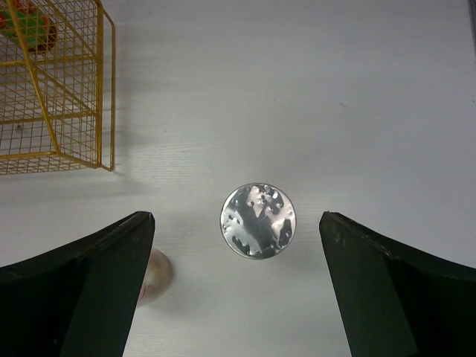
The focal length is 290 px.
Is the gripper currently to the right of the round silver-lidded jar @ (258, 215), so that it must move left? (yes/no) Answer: No
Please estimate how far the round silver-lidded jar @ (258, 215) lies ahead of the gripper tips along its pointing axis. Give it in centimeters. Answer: Around 3.9 cm
